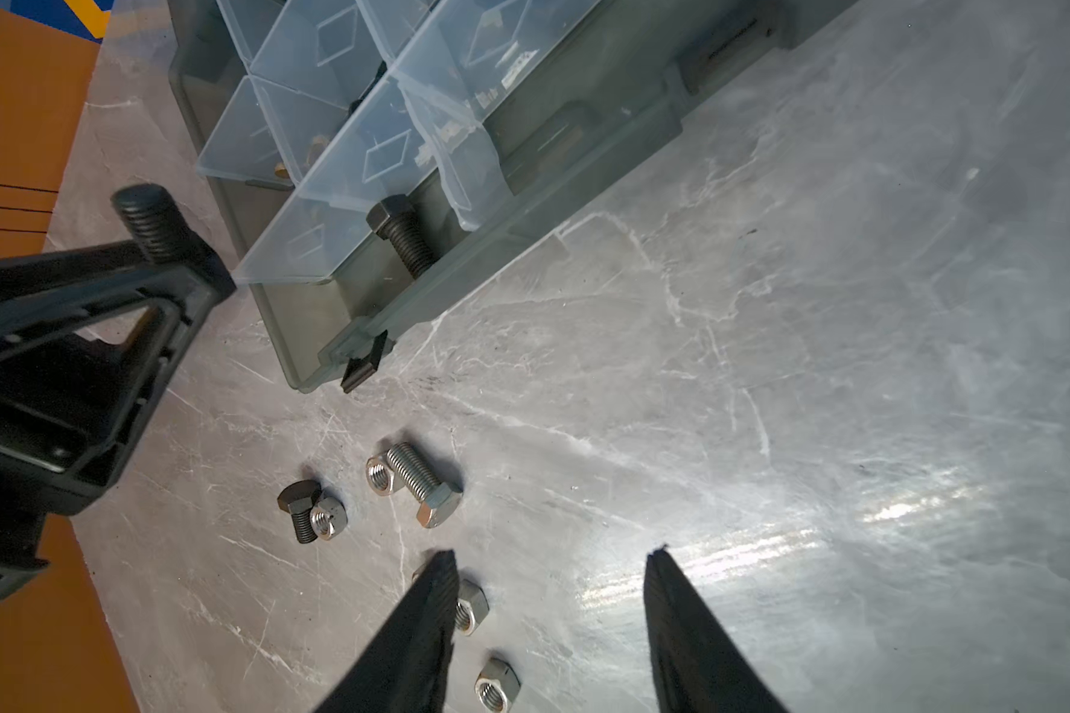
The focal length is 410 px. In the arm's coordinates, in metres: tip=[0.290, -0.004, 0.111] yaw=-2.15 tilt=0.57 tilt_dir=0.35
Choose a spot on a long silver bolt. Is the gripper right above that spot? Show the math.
Long silver bolt: at (437, 497)
Going straight down, the gripper lands at: (656, 434)
Error right in the image ≈ -0.116 m
Error up in the image ≈ -0.047 m
Image right, in the arm's axes = (cos(yaw), sin(yaw)) = (cos(-2.15), sin(-2.15)) = (-0.547, -0.837)
Image up, in the arm's axes = (-sin(yaw), cos(yaw)) = (0.837, -0.547)
Move = error right * image right + error up * image up = -0.116 * (-0.547, -0.837) + (-0.047) * (0.837, -0.547) = (0.024, 0.123) m
Goal = tip + move = (0.290, -0.004) + (0.024, 0.123) = (0.314, 0.119) m
Distance to move = sqrt(0.024^2 + 0.123^2) = 0.125 m
Lined up (within 0.02 m)? 0.125 >= 0.02, so no
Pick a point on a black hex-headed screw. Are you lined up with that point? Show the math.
Black hex-headed screw: at (300, 495)
Going straight down, the gripper lands at: (656, 434)
Error right in the image ≈ -0.251 m
Error up in the image ≈ -0.080 m
Image right, in the arm's axes = (cos(yaw), sin(yaw)) = (cos(-2.15), sin(-2.15)) = (-0.547, -0.837)
Image up, in the arm's axes = (-sin(yaw), cos(yaw)) = (0.837, -0.547)
Move = error right * image right + error up * image up = -0.251 * (-0.547, -0.837) + (-0.080) * (0.837, -0.547) = (0.070, 0.254) m
Goal = tip + move = (0.290, -0.004) + (0.070, 0.254) = (0.360, 0.250) m
Distance to move = sqrt(0.070^2 + 0.254^2) = 0.263 m
Lined up (within 0.02 m)? 0.263 >= 0.02, so no
